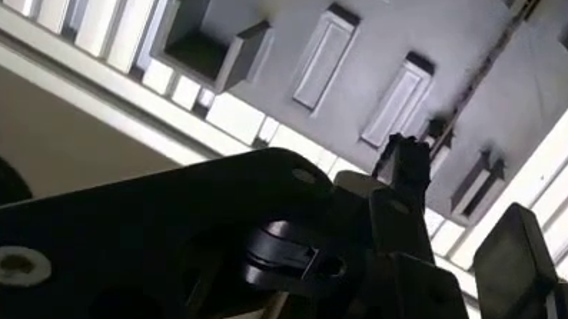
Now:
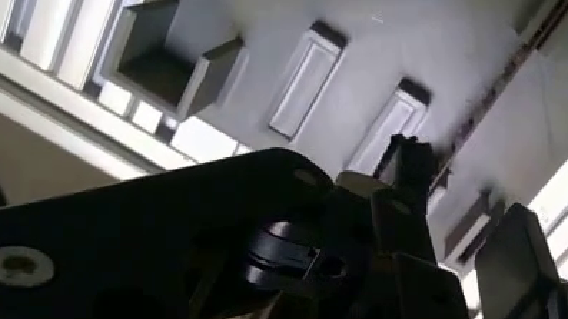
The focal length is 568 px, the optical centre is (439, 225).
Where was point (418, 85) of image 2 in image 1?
[423, 57]
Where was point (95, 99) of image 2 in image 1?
[139, 81]
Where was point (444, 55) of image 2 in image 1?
[445, 29]
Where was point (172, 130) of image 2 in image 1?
[206, 107]
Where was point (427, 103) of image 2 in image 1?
[431, 73]
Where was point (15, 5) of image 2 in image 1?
[70, 0]
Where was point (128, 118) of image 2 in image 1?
[167, 96]
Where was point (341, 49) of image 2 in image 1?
[354, 27]
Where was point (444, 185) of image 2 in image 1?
[448, 145]
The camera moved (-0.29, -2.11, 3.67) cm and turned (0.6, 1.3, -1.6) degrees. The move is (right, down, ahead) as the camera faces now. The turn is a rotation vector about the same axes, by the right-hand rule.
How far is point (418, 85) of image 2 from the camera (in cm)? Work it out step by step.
In image 1: (423, 57)
Lens distortion: small
Corrected for the turn = (423, 57) rotated by (-0.6, -1.3, 1.6) degrees = (415, 63)
Parallax in y = 63 − 85 = -22 px
Pixels from centre = 63 − 225 = -162 px
Depth = (focal length × move down − pixels from centre × move ahead) / parallax = (568 × (-2.11) − (-162) × 3.67) / (-22) = (-1198.48 − (-594.54)) / (-22) = -603.94 / (-22) = 27.5 cm
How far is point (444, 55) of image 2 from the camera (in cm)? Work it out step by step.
In image 1: (445, 29)
Lens distortion: small
Corrected for the turn = (445, 29) rotated by (-0.6, -1.3, 1.6) degrees = (437, 36)
Parallax in y = 36 − 55 = -19 px
Pixels from centre = 36 − 225 = -189 px
Depth = (focal length × move down − pixels from centre × move ahead) / parallax = (568 × (-2.11) − (-189) × 3.67) / (-19) = (-1198.48 − (-693.63)) / (-19) = -504.85 / (-19) = 26.6 cm
